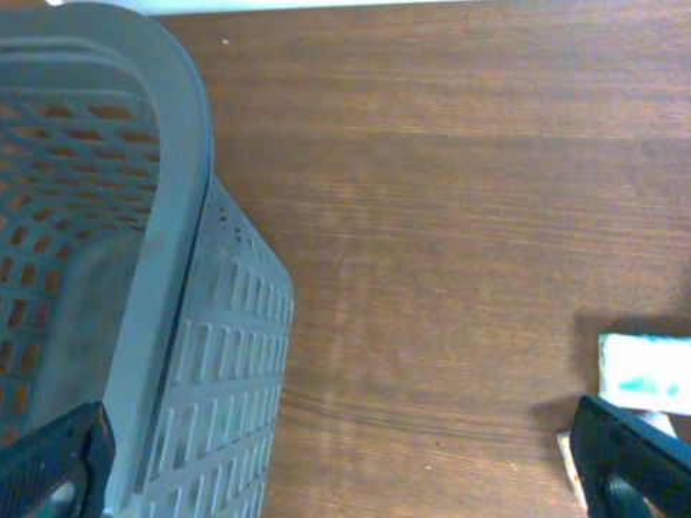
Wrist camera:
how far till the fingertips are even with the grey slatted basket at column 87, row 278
~32.7 centimetres
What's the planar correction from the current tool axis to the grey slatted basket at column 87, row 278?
left by 25.2 centimetres; down by 14.3 centimetres
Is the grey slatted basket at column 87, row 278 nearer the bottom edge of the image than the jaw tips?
no
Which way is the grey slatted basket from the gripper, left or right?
left
